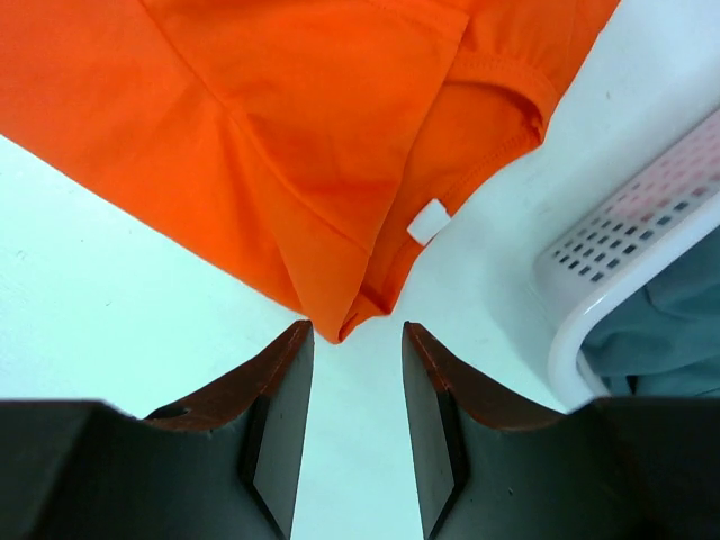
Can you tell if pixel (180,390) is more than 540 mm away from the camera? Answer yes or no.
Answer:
no
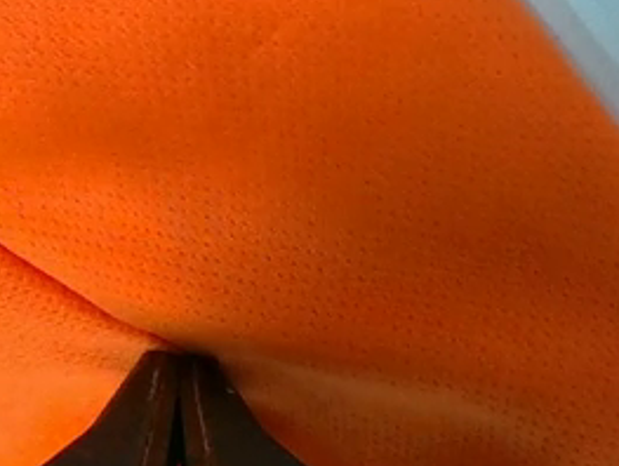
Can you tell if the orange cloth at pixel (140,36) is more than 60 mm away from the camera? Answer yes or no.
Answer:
yes
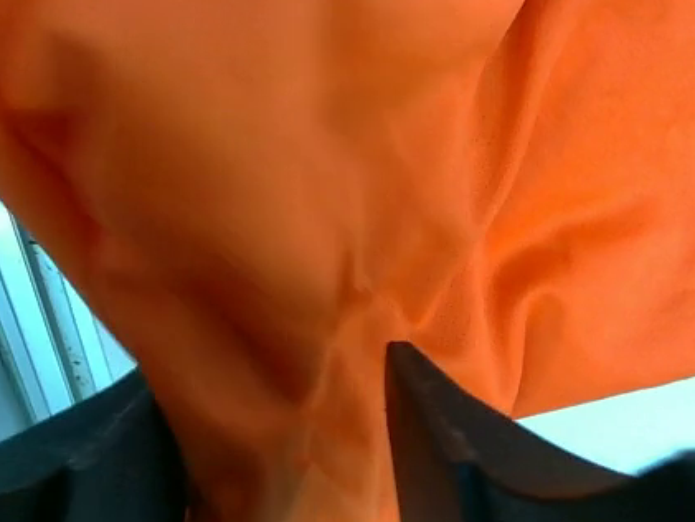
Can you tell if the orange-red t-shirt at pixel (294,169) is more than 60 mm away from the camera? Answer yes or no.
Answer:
yes
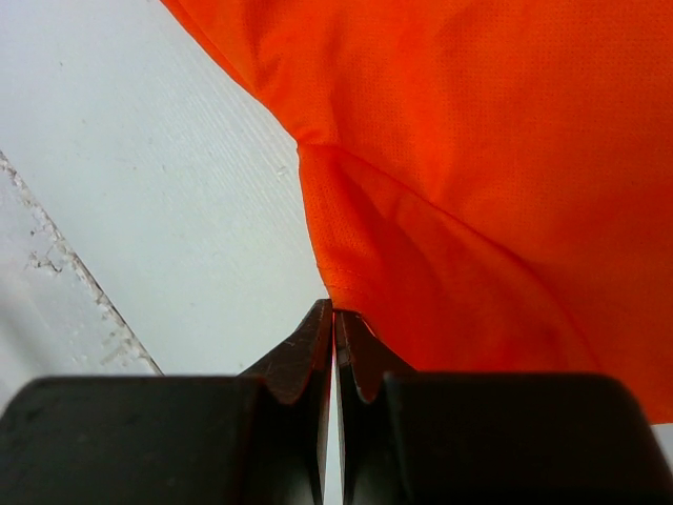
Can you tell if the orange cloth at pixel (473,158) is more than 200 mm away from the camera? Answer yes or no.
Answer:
no
